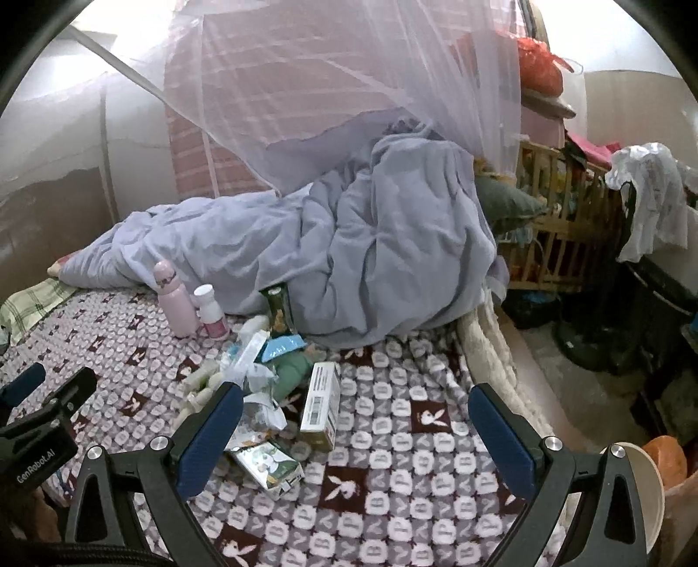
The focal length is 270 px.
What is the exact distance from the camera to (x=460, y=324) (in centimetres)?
38.3

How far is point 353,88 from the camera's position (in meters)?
0.37

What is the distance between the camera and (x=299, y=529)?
0.656 ft

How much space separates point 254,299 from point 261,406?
233 millimetres

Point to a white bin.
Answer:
(641, 493)

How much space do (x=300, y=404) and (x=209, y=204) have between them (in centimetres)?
76.9

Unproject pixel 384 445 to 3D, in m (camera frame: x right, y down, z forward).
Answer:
(0.039, 0.159, 0.285)

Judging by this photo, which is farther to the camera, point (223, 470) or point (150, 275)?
point (150, 275)

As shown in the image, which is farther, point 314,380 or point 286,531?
point 314,380

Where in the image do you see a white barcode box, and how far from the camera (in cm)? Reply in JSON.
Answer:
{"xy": [322, 403], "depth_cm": 29.5}

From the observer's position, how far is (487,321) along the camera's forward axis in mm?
364

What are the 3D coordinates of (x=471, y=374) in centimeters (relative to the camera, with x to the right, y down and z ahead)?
(16.6, 8.8, 33.7)

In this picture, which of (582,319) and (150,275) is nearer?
(150,275)

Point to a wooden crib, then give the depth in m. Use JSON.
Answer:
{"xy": [562, 222], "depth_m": 0.814}

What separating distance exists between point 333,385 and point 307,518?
16.8 cm

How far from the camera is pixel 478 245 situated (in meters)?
0.34

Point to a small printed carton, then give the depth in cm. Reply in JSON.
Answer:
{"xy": [268, 467], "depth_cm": 23.6}

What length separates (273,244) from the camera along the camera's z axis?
1.434 feet

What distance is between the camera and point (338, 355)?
416 mm

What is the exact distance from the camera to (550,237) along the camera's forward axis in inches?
33.89

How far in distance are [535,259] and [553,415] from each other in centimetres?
91.6
